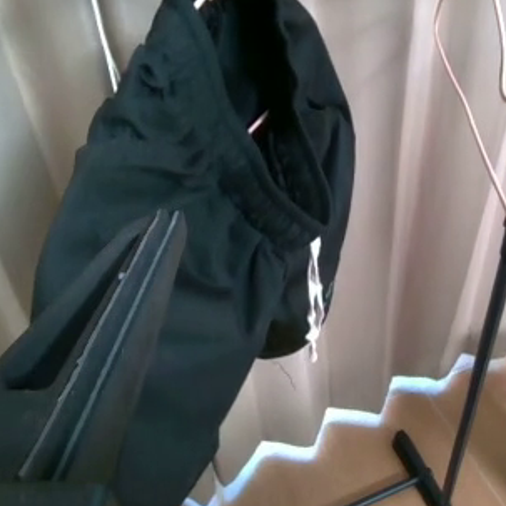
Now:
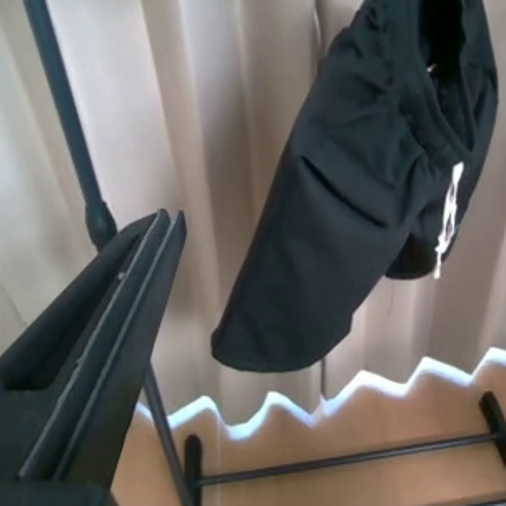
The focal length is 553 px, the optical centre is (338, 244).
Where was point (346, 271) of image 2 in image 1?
[186, 413]
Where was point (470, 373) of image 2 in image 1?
[378, 412]
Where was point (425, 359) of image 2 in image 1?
[328, 411]
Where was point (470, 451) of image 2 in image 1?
[391, 504]
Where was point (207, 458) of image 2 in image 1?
out of view
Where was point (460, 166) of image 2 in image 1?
[316, 241]
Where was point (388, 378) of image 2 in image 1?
[291, 443]
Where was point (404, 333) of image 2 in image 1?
[301, 388]
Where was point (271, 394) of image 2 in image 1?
hidden
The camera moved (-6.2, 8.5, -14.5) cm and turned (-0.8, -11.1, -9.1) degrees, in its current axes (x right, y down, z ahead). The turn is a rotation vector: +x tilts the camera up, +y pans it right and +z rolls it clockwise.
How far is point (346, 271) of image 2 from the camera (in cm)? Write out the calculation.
Match in image 1: (186, 413)
Lens distortion: small
Corrected for the turn = (186, 413) rotated by (0.8, 11.1, 9.1) degrees = (274, 382)
Shift in y = 382 - 271 = 111 px
Pixels from centre = 382 - 244 = 138 px
Depth = (focal length × move down - pixels from centre × move ahead) / shift = (553 × 8.5 - 138 × (-14.5)) / 111 = (4700.5 - (-2001)) / 111 = 6701.5 / 111 = 60.4 cm
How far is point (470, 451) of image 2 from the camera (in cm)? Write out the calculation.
Match in image 1: (391, 504)
Lens distortion: small
Corrected for the turn = (391, 504) rotated by (0.8, 11.1, 9.1) degrees = (458, 516)
Shift in y = 516 - 451 = 65 px
Pixels from centre = 516 - 244 = 272 px
Depth = (focal length × move down - pixels from centre × move ahead) / shift = (553 × 8.5 - 272 × (-14.5)) / 65 = (4700.5 - (-3944)) / 65 = 8644.5 / 65 = 133.0 cm
